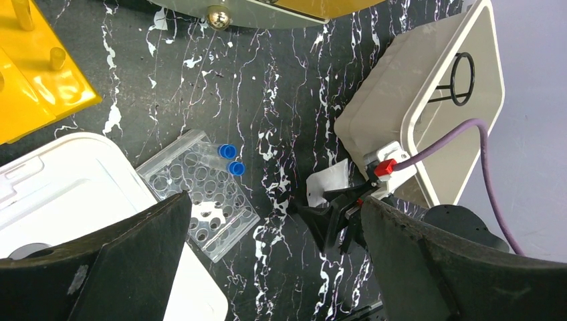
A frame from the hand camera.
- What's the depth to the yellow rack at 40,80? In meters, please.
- 0.228 m
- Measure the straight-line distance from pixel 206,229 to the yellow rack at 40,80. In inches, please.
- 8.1 in
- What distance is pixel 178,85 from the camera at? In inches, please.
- 12.2 in
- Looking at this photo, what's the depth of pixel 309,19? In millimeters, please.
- 287 mm
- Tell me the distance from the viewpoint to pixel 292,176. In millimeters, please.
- 430 mm
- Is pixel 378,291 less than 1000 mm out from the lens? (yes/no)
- Yes
